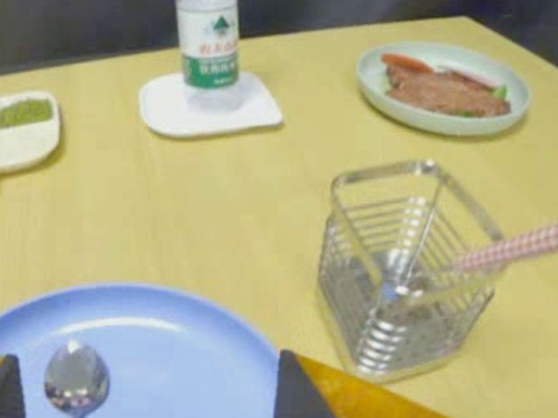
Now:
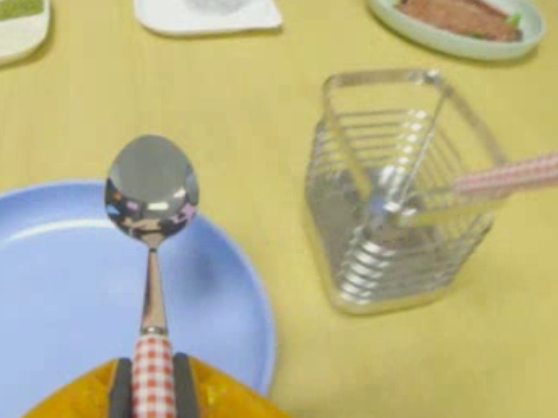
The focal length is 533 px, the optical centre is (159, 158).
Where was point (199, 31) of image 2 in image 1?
[204, 132]
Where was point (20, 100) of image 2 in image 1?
[37, 205]
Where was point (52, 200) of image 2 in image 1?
[78, 303]
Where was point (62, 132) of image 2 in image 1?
[82, 234]
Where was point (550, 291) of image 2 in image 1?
[555, 349]
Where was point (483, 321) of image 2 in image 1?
[495, 383]
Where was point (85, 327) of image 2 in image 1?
out of view
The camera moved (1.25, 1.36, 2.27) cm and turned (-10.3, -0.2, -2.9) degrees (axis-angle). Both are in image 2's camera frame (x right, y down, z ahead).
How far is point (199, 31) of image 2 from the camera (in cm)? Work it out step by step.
In image 1: (204, 132)
Lens distortion: too large to triangulate
Depth ≈ 48.5 cm
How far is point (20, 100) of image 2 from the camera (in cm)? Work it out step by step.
In image 1: (37, 205)
Lens distortion: too large to triangulate
Depth ≈ 44.0 cm
